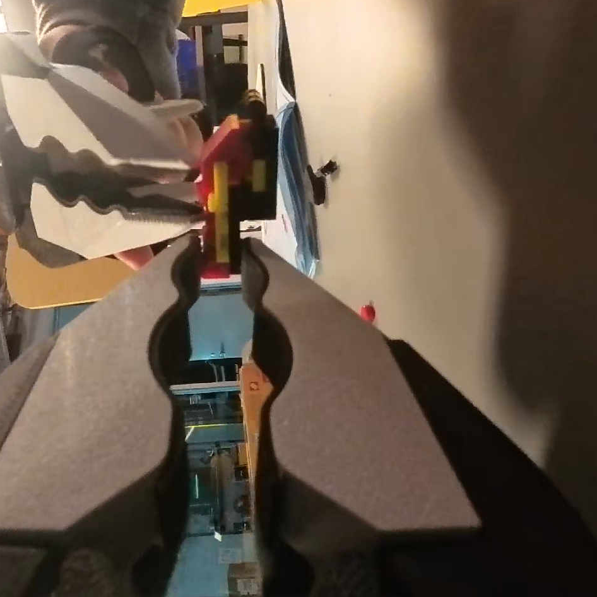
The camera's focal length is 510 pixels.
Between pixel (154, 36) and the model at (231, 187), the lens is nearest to the model at (231, 187).
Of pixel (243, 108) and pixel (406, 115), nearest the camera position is pixel (243, 108).
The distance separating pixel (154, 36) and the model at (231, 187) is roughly 162 millimeters.
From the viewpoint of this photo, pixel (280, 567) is 186 millimeters away.
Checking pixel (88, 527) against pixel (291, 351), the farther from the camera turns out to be pixel (291, 351).
